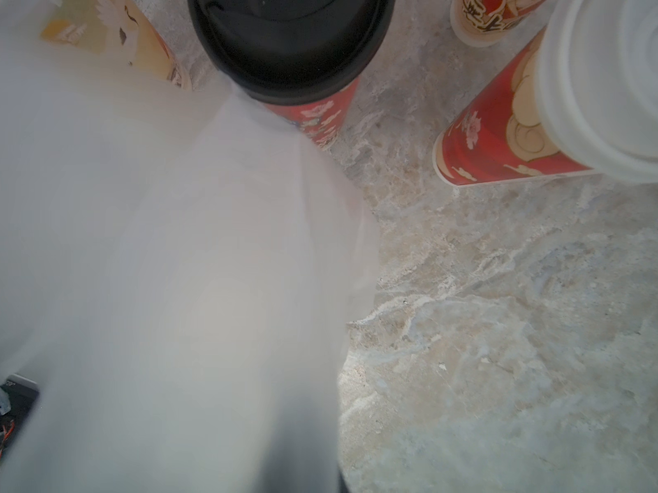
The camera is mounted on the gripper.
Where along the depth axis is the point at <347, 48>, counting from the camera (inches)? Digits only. 4.7
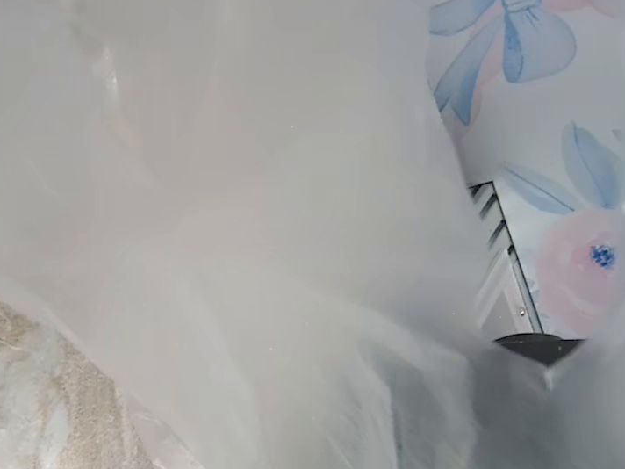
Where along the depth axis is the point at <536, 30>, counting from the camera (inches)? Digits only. 24.5
